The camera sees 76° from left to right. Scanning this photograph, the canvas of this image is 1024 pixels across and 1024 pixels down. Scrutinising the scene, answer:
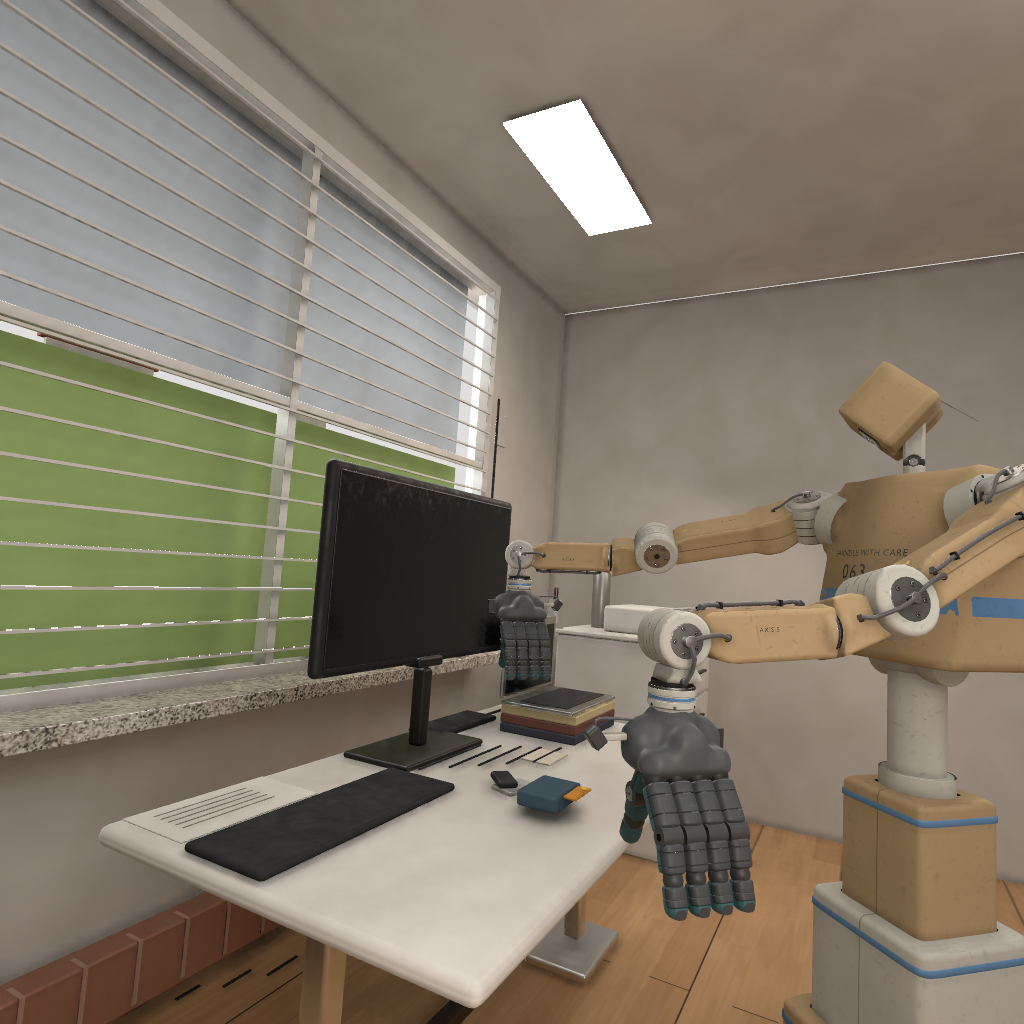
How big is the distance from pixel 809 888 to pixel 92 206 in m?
3.602

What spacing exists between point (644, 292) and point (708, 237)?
0.714 meters

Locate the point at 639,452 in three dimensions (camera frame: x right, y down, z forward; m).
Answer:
(0.790, -0.369, 4.082)

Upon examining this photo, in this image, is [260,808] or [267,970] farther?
[267,970]

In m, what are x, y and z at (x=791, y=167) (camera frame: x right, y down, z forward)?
(1.154, -1.422, 2.718)

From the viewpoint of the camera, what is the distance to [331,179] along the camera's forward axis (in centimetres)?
258.8

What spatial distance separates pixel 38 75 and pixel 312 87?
962 millimetres

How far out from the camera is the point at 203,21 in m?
2.014

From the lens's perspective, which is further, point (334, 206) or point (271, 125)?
point (334, 206)

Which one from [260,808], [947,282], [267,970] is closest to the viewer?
[260,808]

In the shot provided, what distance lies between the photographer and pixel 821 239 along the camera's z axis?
3.261 m

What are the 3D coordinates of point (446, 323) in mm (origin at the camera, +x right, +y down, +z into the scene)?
(-333, -959, 3350)

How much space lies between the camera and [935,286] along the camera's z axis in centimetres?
342.2

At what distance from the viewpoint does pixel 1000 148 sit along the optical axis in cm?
252.0

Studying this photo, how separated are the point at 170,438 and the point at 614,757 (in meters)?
1.663

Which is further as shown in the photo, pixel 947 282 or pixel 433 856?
pixel 947 282

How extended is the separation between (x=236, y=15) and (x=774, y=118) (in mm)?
1891

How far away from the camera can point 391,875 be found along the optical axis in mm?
1129

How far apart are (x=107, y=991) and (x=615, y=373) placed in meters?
3.707

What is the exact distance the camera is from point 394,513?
174.3 cm

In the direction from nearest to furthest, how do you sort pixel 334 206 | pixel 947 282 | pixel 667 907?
pixel 667 907 < pixel 334 206 < pixel 947 282

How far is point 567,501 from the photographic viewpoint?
4277 millimetres

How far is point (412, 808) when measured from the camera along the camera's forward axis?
1424mm
